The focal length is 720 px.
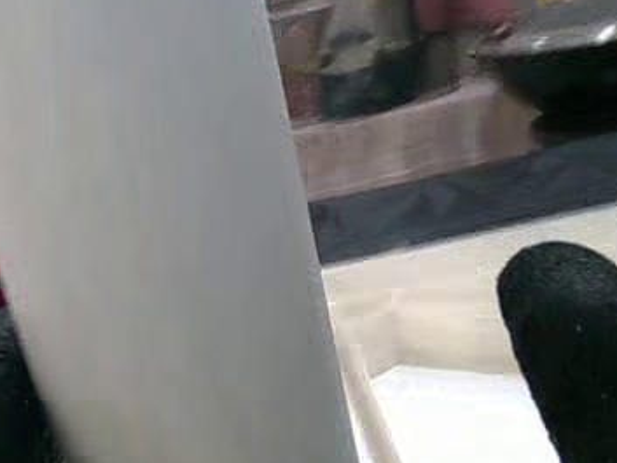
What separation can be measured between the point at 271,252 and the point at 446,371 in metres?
0.30

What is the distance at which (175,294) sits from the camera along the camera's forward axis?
71 mm

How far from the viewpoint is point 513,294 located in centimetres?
10.0

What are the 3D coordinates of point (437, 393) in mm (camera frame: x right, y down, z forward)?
(60, 76, 335)

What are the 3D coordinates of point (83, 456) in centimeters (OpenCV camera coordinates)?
(-2.5, 2.5, 7.6)

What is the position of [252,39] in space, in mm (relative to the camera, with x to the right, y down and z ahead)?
(-6, -20, 74)

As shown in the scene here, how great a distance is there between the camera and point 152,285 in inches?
2.77

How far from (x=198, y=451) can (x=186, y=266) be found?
0.02 metres

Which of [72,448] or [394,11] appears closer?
[72,448]

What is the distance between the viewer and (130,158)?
6.8 centimetres

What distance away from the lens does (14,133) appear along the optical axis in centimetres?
6.9

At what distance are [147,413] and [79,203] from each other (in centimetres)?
2.3

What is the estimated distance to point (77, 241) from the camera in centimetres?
6.9

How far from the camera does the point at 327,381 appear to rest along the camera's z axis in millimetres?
83

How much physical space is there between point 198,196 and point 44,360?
0.99 inches

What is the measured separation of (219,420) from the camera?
0.07 meters

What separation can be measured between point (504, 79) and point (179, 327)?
0.97 metres

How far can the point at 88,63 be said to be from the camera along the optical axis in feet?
0.21

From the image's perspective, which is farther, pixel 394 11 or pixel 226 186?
pixel 394 11
